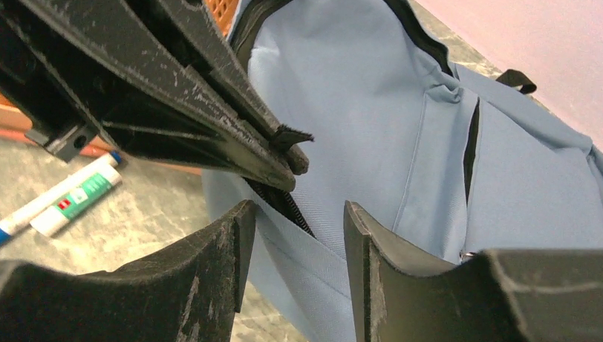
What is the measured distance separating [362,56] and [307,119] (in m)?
0.10

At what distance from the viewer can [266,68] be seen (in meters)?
0.23

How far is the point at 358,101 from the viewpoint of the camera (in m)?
0.29

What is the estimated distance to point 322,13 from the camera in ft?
0.86

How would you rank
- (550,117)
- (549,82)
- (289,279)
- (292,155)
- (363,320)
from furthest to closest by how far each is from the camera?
1. (549,82)
2. (550,117)
3. (289,279)
4. (292,155)
5. (363,320)

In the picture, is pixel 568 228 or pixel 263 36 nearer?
pixel 263 36

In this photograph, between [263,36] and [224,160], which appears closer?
[224,160]

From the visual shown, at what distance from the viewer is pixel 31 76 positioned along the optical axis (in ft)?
0.33

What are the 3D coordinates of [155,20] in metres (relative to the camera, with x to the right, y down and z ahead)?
(-0.047, -0.048, 0.104)

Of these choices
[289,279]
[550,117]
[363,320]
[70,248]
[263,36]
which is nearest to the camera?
[363,320]

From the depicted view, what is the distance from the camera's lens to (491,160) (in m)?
0.28

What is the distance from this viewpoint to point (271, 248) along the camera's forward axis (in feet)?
0.57

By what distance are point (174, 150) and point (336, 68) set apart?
178 mm

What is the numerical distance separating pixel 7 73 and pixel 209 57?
0.06 m

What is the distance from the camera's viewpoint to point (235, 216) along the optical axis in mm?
121

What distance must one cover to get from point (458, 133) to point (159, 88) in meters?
0.28

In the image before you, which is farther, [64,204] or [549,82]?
[549,82]

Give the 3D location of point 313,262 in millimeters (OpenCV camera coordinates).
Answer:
(7, 48, 169)

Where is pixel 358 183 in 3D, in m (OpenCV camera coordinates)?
(0.047, 0.010, 0.264)

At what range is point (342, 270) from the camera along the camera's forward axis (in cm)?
17.0

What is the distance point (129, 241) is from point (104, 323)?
0.29 m

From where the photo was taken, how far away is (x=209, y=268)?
8.7 centimetres

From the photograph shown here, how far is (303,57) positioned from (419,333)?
0.24 metres
